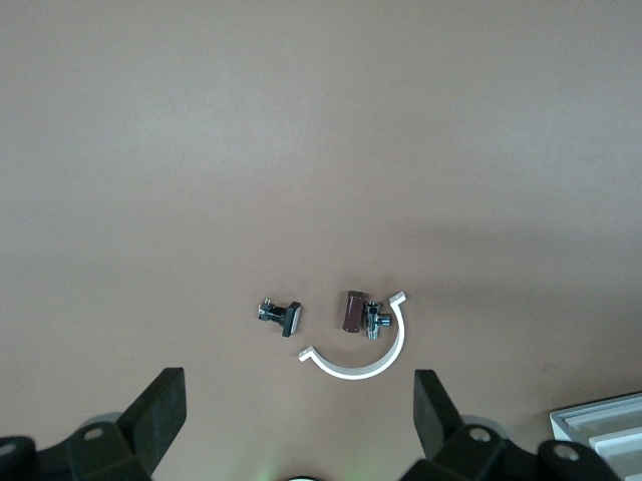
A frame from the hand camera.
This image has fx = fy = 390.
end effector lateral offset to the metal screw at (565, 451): Right 7.1 cm.
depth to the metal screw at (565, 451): 9.6 cm.
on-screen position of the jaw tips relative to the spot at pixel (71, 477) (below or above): Above.
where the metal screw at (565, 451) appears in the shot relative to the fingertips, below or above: Below.
